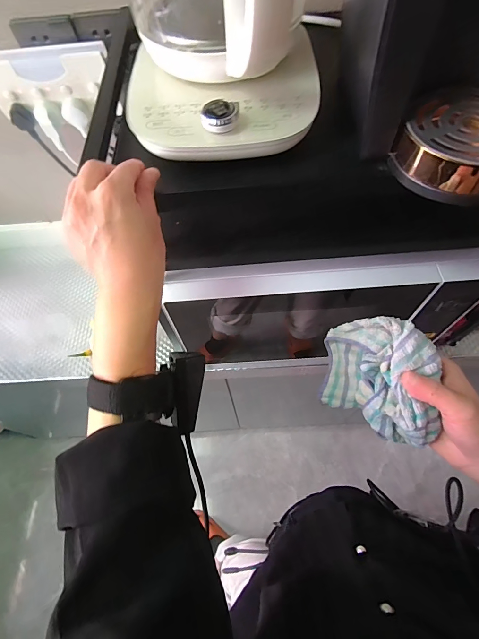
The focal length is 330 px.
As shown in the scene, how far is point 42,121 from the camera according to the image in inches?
19.62

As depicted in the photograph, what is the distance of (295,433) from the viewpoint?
1.31 metres

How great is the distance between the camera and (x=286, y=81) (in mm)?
305

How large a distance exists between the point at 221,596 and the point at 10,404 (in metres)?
1.73

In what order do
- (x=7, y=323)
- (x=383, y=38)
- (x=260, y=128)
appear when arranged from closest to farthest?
(x=383, y=38), (x=260, y=128), (x=7, y=323)

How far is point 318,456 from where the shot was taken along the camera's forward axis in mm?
1275

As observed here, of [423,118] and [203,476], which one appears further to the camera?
[203,476]

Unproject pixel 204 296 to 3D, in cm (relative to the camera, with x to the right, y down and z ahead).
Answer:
(-4.7, -3.1, 44.2)

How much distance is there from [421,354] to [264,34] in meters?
0.26

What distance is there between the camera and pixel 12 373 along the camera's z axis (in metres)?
0.66

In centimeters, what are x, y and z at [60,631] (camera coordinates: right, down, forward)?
(-10.6, 18.4, 19.5)

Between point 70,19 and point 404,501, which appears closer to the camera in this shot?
point 70,19

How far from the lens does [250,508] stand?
1.20m

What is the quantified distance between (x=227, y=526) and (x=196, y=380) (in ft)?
3.65

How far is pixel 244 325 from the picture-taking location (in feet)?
4.02

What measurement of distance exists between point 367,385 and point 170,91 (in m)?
0.33

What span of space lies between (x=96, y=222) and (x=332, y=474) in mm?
1282

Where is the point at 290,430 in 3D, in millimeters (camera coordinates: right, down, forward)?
(201, 441, 1310)

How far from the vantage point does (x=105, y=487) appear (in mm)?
220

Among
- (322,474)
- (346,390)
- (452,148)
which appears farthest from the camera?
(322,474)

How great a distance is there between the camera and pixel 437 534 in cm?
38.9

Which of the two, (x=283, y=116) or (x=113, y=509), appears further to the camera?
(x=283, y=116)
